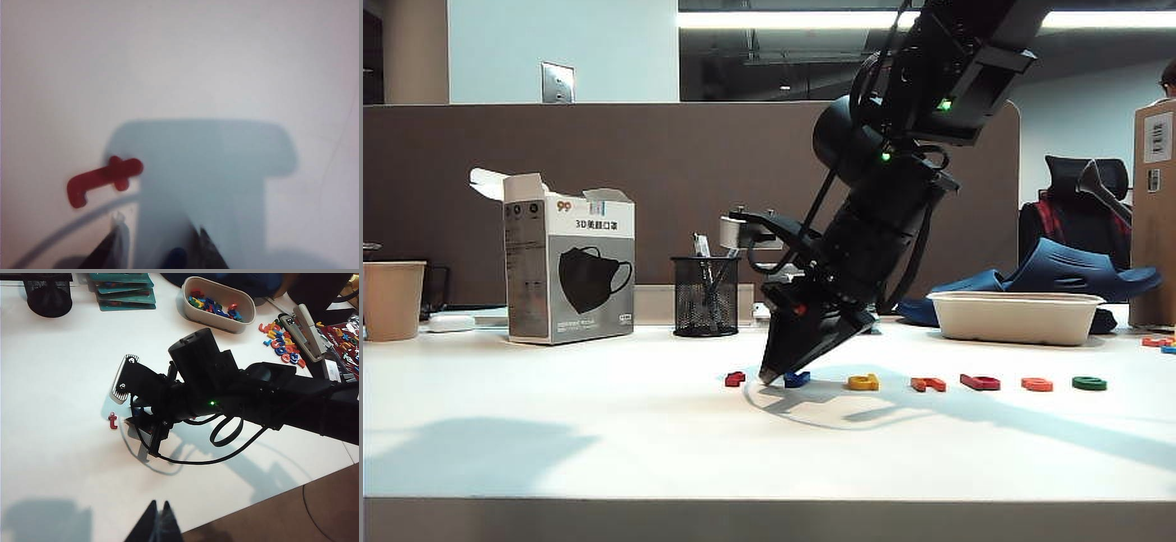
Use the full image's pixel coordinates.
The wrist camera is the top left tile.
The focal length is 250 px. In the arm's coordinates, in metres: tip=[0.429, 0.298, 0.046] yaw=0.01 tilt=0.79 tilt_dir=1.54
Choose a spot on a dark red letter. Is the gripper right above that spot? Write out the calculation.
Dark red letter: at (103, 179)
Spot straight below the gripper: (160, 228)
Gap right in the picture ~ -0.024 m
Gap up in the picture ~ 0.019 m
Picture right, in the arm's axes = (cos(yaw), sin(yaw)) = (cos(0.01), sin(0.01)) = (1.000, 0.010)
Picture up, in the arm's axes = (-sin(yaw), cos(yaw)) = (-0.010, 1.000)
Move = gap right * picture right + gap up * picture up = -0.024 * (1.000, 0.010) + 0.019 * (-0.010, 1.000) = (-0.024, 0.019) m
New position = tip + move = (0.429, 0.298) + (-0.024, 0.019) = (0.405, 0.317) m
Length of the move = sqrt((-0.024)**2 + 0.019**2) = 0.031 m
Lined up (within 0.02 m)? 0.031 >= 0.02, so no
